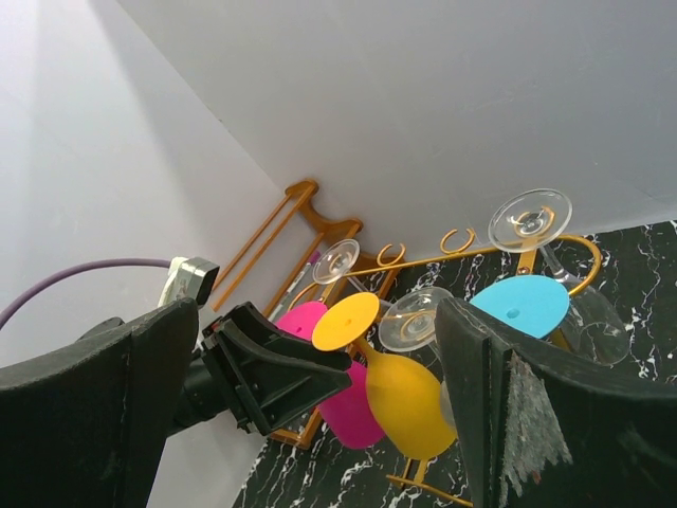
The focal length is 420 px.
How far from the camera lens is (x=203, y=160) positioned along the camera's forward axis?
0.911 m

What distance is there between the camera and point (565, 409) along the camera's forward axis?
0.232 ft

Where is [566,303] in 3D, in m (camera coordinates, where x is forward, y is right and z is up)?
(0.263, 0.145, -0.029)

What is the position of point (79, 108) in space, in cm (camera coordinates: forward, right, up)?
(76.1, -48.0, 27.6)

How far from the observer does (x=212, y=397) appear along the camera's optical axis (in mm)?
355

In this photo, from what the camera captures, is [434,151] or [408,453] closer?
[408,453]

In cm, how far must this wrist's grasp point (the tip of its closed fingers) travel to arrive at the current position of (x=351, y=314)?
24.8

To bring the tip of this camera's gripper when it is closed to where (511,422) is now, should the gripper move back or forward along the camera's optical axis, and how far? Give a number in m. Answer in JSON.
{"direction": "back", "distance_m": 0.058}

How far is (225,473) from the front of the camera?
2.770 feet

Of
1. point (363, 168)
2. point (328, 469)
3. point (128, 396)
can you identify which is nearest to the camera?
point (128, 396)

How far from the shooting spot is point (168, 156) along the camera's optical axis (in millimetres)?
861

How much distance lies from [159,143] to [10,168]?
0.854 feet

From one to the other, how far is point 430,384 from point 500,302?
0.475 ft

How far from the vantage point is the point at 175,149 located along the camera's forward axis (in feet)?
2.860

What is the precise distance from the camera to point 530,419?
3.26 inches

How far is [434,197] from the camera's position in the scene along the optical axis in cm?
86.6

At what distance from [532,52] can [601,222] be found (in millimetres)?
324

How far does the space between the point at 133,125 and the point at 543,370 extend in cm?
91.2

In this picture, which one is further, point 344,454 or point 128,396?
point 344,454

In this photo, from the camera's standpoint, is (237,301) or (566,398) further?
(237,301)

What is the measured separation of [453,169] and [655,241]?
34.9 cm

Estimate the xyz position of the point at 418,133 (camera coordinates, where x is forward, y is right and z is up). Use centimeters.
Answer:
(78.1, 14.9, 23.3)

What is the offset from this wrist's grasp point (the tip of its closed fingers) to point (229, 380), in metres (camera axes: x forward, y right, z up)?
(0.192, -0.083, -0.084)

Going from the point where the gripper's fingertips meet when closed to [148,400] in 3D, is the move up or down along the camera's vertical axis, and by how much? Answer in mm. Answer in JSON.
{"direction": "down", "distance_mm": 21}

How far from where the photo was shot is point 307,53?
763 millimetres

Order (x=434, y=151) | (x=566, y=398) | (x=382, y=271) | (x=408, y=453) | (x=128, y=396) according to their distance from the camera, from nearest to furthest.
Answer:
(x=566, y=398), (x=128, y=396), (x=408, y=453), (x=434, y=151), (x=382, y=271)

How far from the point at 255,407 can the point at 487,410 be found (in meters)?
0.272
